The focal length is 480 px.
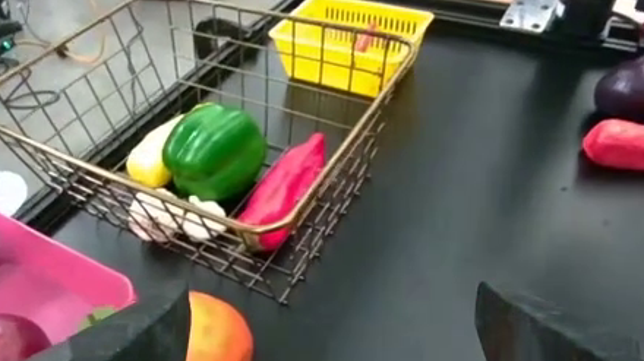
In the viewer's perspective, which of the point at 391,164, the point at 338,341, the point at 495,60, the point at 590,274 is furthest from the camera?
the point at 495,60

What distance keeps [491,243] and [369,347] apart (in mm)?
137

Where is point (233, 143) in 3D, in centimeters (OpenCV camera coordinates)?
(-7.4, -3.0, 39.3)

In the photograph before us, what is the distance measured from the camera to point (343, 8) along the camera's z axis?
0.591m

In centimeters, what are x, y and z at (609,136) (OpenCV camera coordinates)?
(24.8, -3.7, 42.8)

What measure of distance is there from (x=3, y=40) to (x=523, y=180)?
10.077ft

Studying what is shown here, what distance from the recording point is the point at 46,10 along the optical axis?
2844 millimetres

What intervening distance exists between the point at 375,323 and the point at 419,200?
13.0 centimetres

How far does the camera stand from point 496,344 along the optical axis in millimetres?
96

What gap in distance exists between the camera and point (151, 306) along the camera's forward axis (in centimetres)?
8.6

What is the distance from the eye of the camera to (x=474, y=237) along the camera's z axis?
39.1 centimetres

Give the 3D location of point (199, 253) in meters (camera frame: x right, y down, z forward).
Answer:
(-0.102, 0.061, 0.386)

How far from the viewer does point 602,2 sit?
0.551 metres

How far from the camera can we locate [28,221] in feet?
1.317

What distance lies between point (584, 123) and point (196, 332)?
42.7 cm

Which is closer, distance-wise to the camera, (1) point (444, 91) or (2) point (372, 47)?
(1) point (444, 91)

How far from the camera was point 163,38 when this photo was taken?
2.417m

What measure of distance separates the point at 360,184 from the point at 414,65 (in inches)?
8.39

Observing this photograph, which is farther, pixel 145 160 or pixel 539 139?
pixel 539 139

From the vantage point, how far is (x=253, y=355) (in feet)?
1.054

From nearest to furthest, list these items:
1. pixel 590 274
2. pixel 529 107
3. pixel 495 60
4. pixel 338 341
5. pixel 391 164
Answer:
pixel 338 341, pixel 590 274, pixel 391 164, pixel 529 107, pixel 495 60

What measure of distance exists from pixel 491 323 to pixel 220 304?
0.710 feet

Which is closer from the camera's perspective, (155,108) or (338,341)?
(338,341)
